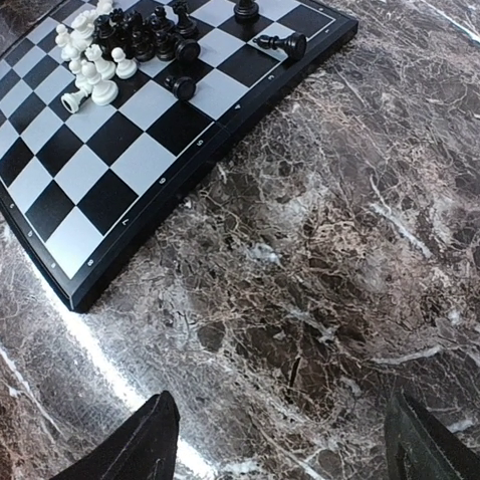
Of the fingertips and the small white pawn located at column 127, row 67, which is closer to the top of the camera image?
The small white pawn located at column 127, row 67 is nearer the top of the camera image than the fingertips.
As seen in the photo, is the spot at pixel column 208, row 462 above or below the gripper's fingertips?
In the photo, the spot at pixel column 208, row 462 is below the gripper's fingertips.
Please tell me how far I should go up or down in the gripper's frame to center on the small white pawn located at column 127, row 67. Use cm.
Shift 10.8 cm up.
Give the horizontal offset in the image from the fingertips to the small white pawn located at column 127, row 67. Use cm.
10.8 cm to the left, approximately.
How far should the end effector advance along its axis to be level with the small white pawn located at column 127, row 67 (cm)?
Roughly 17.4 cm ahead of the tips.
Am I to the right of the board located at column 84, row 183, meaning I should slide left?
Yes
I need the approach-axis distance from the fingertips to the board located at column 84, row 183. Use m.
I'd say 0.124 m.
